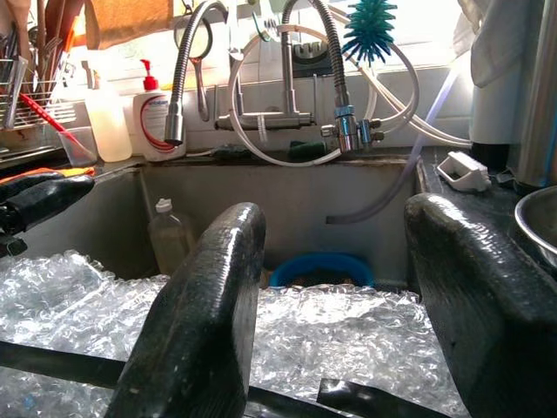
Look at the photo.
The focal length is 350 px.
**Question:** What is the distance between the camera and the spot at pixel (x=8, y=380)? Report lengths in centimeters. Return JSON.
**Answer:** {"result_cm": 16.2}

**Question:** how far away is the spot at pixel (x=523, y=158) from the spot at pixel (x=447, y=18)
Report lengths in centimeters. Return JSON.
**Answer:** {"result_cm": 31.5}

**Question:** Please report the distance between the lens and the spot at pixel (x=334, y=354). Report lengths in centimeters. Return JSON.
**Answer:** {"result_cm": 14.5}

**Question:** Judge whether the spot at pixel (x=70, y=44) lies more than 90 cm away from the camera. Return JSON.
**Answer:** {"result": false}

